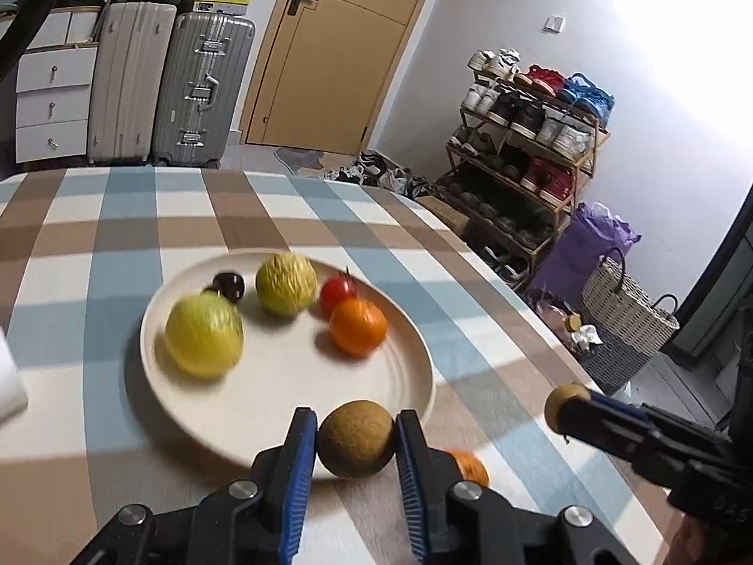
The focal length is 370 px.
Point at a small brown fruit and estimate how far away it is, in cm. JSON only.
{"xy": [356, 444], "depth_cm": 11.8}
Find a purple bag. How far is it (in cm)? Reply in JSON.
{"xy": [593, 229], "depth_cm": 116.6}
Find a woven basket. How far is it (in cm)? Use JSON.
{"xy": [630, 324], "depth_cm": 89.6}
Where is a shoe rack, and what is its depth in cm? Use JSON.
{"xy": [583, 169], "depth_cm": 131.4}
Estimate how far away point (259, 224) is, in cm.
39.4
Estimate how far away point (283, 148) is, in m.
2.197
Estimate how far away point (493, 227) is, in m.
1.574
